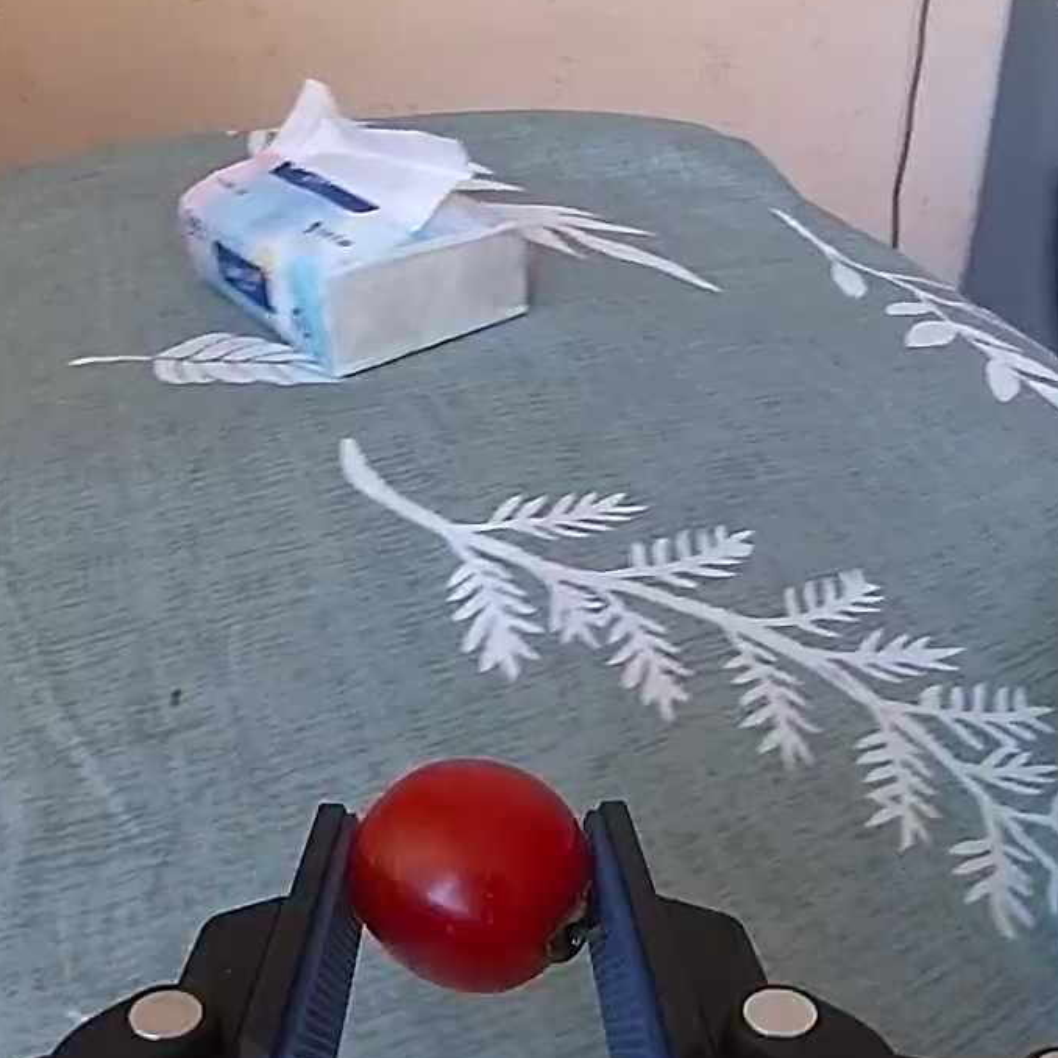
Of the two objects, the small red tomato at <467, 863> and the tissue box at <355, 286>, the one with the shorter real length is the small red tomato.
the depth move for the small red tomato at <467, 863> to reach the tissue box at <355, 286>, relative to the camera, is farther
To bring the tissue box at <355, 286> to the horizontal middle of the image, push it to the right.
The vertical direction in the picture that takes the small red tomato at <467, 863> to the tissue box at <355, 286> is up.
